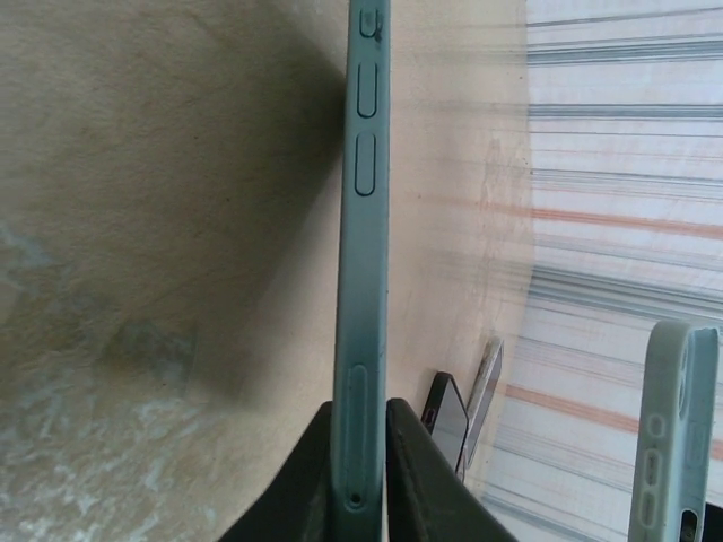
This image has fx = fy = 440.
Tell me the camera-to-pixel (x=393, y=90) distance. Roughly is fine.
Roughly 17 cm from the viewpoint.
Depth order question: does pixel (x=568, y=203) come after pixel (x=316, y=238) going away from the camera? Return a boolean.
true
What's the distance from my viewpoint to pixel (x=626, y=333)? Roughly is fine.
90 cm.
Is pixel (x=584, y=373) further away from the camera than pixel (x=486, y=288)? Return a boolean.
true
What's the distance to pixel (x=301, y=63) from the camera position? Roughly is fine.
It's about 12 cm away.
